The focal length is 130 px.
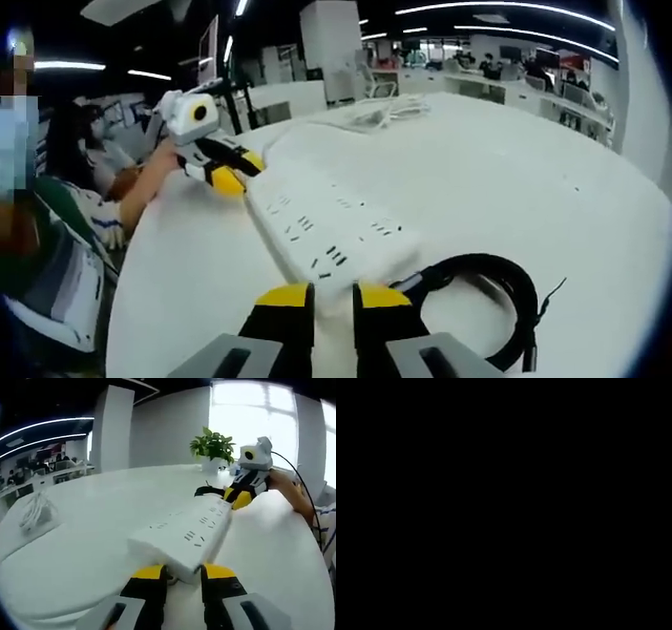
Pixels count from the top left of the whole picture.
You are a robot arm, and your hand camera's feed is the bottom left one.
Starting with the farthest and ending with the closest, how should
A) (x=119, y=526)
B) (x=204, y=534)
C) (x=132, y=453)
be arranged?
(x=132, y=453) > (x=119, y=526) > (x=204, y=534)

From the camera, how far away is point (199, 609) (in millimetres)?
85

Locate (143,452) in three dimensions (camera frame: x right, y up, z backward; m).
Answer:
(-0.660, 1.369, -3.244)

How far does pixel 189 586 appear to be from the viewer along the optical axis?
0.366 feet

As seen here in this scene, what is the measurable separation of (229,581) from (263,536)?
16.5 cm

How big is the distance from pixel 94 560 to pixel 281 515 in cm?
42.3

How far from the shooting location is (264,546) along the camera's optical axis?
15.6 cm

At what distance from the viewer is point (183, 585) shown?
113mm

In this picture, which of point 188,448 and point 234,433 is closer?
point 234,433

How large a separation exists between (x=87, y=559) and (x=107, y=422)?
9.274 ft

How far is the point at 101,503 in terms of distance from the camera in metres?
0.32

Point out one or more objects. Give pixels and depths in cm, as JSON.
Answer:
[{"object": "potted green plant", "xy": [211, 448], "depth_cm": 85.5}, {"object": "round white desk", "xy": [88, 553], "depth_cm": 14.7}, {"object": "long white power strip", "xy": [189, 531], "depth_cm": 14.8}]

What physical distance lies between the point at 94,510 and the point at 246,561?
1.023 ft

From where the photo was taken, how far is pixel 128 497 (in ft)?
1.20

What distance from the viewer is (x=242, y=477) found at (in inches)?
11.47

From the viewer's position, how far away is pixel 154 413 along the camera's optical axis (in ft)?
8.86

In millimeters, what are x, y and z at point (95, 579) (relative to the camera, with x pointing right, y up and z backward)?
(-82, -82, -111)

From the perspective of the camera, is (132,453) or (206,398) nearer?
(206,398)
